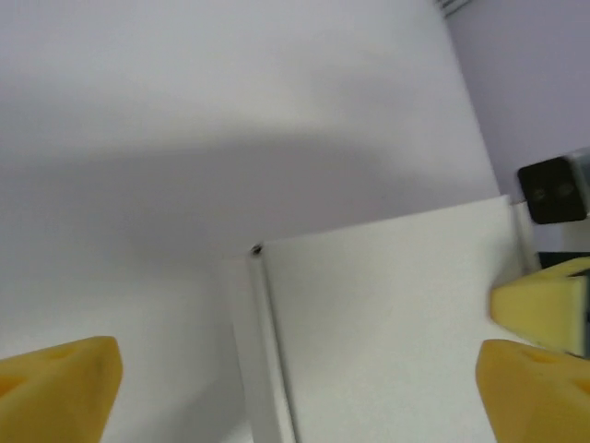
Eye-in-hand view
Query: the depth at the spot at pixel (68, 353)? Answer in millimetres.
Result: 80 millimetres
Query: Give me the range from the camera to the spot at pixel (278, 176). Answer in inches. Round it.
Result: 10 inches
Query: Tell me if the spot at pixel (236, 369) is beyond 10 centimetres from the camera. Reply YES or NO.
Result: YES
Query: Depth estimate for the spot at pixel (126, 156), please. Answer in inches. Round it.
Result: 7 inches
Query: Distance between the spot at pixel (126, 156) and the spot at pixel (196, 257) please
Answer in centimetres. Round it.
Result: 6 centimetres
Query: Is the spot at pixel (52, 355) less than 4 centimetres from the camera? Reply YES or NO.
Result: NO
